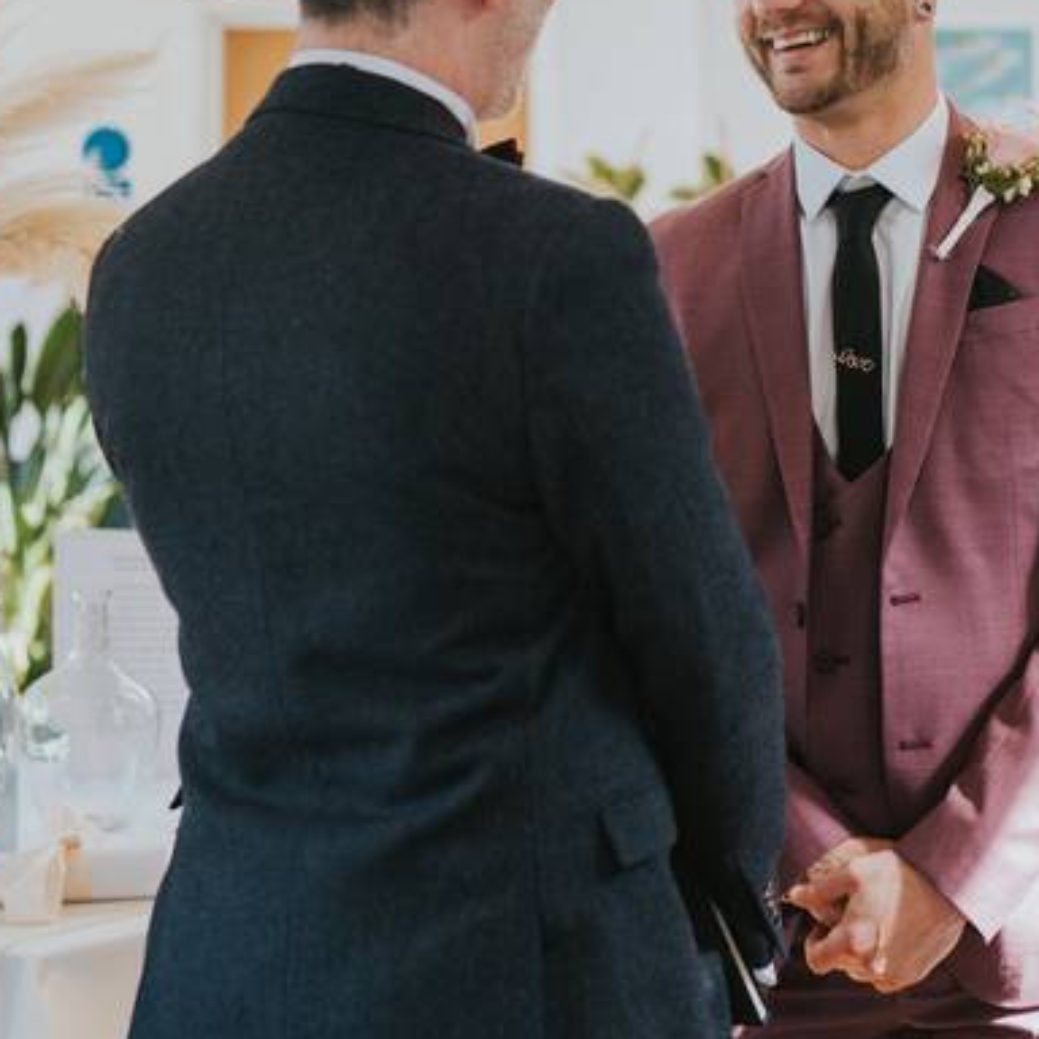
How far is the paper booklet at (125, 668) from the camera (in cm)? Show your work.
Endpoints: (114, 528), (122, 805)
True size ≈ 30.7 cm
Size in pixels = √((122 - 114)² + (805 - 528)²) = 277 px
Focal length ≈ 2360 px
Distance = focal length × true size / size in pixels = 2360 × 30.7 / 277 = 261.6 cm
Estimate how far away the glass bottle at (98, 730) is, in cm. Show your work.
Endpoints: (91, 595), (89, 836)
True size ≈ 24.9 cm
Size in pixels = √((91 - 89)² + (836 - 595)²) = 241 px
Distance = focal length × true size / size in pixels = 2360 × 24.9 / 241 = 243.8 cm
